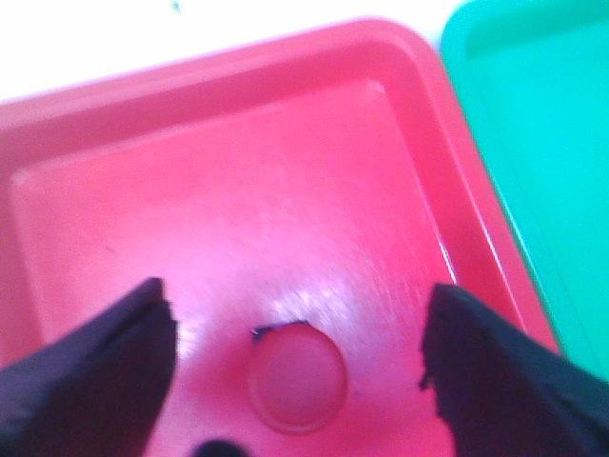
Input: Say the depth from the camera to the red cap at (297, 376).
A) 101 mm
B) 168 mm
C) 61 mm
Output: B) 168 mm
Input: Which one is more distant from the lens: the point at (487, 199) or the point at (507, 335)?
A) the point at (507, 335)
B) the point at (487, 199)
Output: B) the point at (487, 199)
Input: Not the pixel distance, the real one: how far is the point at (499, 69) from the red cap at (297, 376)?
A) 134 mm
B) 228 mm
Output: B) 228 mm
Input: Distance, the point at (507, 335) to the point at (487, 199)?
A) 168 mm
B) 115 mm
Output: A) 168 mm
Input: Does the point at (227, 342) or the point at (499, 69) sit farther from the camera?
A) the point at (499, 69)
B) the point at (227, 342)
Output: A) the point at (499, 69)
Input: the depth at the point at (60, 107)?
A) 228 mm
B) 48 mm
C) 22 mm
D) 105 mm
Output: A) 228 mm
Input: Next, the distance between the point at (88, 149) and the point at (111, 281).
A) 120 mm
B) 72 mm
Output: B) 72 mm
